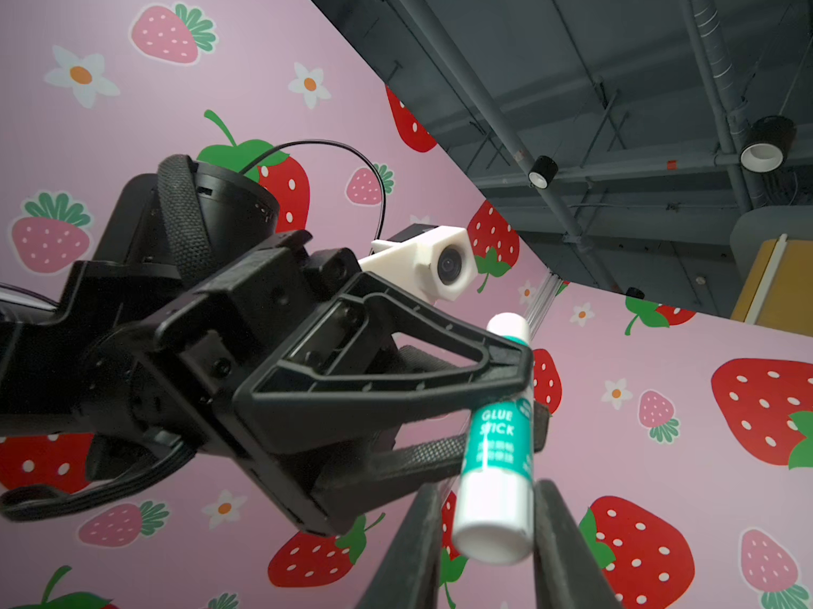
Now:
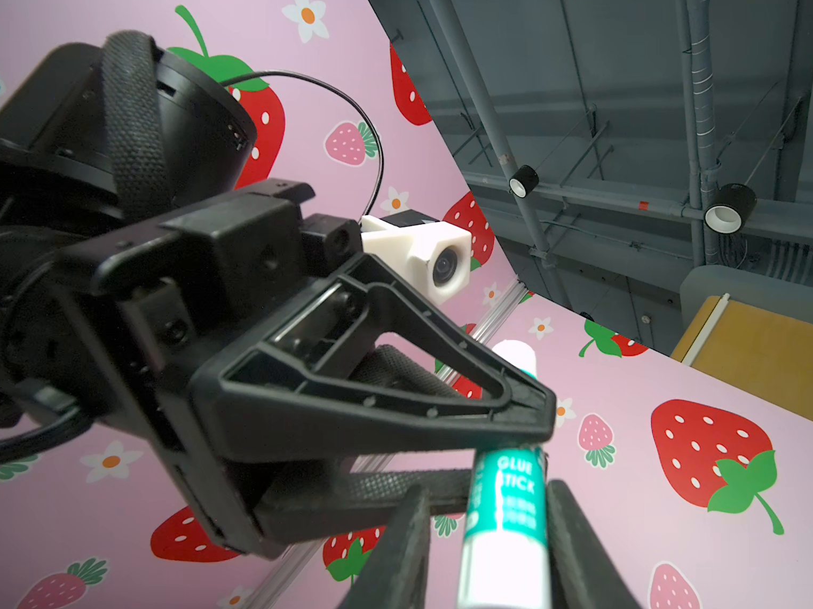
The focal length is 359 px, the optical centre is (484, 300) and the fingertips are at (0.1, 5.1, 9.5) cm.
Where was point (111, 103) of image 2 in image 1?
[167, 213]
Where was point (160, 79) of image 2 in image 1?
[199, 185]
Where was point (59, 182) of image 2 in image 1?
[148, 282]
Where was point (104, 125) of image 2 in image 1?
[165, 230]
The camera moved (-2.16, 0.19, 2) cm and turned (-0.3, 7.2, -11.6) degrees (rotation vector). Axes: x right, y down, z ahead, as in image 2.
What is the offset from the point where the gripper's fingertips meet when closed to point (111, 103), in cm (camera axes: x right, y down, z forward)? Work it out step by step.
Same point in image 1: (167, 213)
Lens distortion: small, but non-square pixels can throw off triangulation
Estimated depth ≈ 10.8 cm
Right of the camera ≈ -11.3 cm
Down from the camera ≈ -5.6 cm
Offset = (right, down, depth) - fingertips = (-11.3, -5.6, 10.8) - (0.1, 5.1, 9.5) = (-11.4, -10.7, 1.3) cm
Between the fingers? no
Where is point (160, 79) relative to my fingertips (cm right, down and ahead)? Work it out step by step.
Same point in image 1: (199, 185)
Lens distortion: small, but non-square pixels can throw off triangulation
Estimated depth ≈ 12.8 cm
Right of the camera ≈ -11.6 cm
Down from the camera ≈ -7.4 cm
Offset = (right, down, depth) - fingertips = (-11.6, -7.4, 12.8) - (0.1, 5.1, 9.5) = (-11.7, -12.5, 3.3) cm
Between the fingers? no
